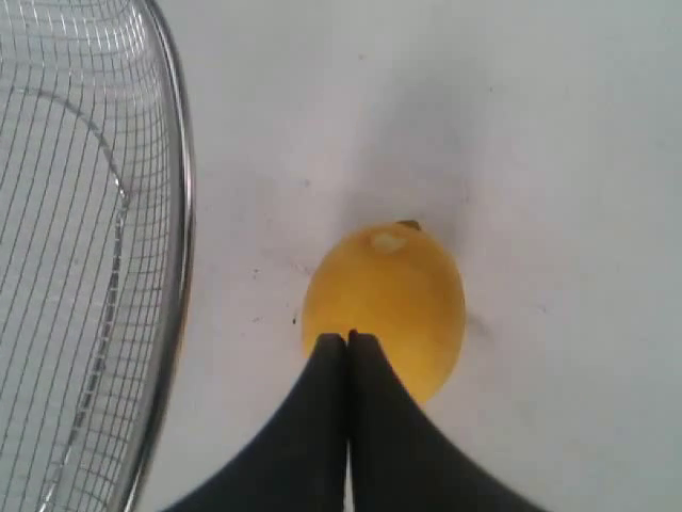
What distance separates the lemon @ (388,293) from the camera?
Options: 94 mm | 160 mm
160 mm
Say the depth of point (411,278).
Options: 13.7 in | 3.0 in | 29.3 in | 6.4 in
6.4 in
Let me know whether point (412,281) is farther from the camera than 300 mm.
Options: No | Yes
No
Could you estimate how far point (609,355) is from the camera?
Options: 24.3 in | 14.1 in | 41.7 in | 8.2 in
8.2 in
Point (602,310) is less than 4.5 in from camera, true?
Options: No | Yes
No
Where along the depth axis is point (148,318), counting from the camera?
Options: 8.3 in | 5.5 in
8.3 in
